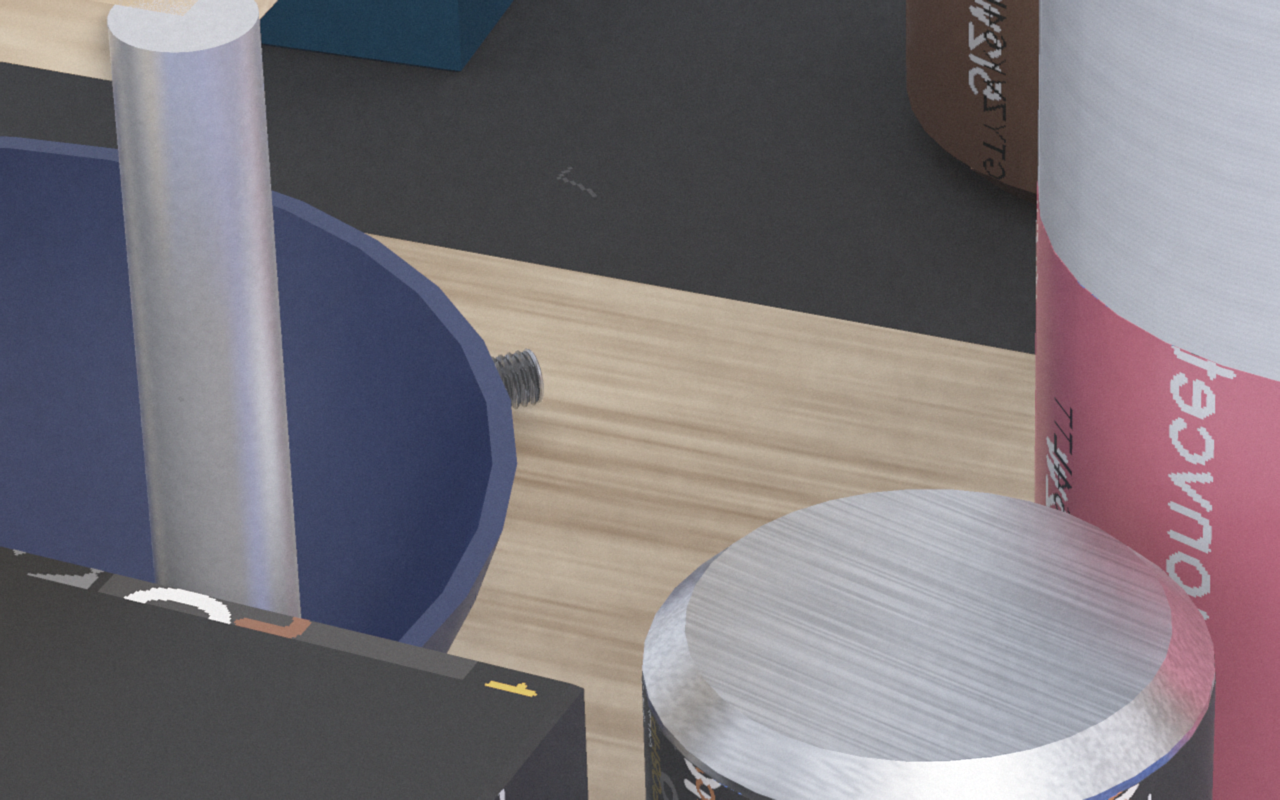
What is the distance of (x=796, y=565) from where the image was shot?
0.556m

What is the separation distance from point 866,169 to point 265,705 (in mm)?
397

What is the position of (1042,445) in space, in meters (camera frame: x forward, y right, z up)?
(0.589, 0.040, -0.005)

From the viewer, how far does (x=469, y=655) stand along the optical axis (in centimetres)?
76.8

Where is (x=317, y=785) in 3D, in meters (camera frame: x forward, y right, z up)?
(0.491, -0.027, -0.032)

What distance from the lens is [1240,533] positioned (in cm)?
56.2

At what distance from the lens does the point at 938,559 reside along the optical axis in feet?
1.826

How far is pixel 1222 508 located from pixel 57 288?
26.0 centimetres

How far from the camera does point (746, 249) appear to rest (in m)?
0.869

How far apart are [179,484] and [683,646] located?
0.051 meters

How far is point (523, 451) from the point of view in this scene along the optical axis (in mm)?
810

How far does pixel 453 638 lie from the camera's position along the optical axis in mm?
698

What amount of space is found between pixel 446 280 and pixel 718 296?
0.040m

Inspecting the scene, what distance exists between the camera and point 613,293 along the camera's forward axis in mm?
845

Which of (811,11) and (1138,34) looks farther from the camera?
(811,11)

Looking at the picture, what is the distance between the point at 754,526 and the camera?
79.2 cm

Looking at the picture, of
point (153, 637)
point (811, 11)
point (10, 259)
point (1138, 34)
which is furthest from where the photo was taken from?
point (811, 11)

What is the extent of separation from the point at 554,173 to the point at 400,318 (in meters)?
0.141

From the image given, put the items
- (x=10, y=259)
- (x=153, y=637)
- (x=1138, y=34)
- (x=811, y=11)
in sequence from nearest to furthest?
(x=153, y=637), (x=1138, y=34), (x=10, y=259), (x=811, y=11)

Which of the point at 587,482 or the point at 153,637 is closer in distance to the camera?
the point at 153,637

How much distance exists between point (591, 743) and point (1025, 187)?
0.503 feet

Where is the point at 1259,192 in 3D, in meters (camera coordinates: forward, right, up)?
(0.542, 0.057, 0.019)
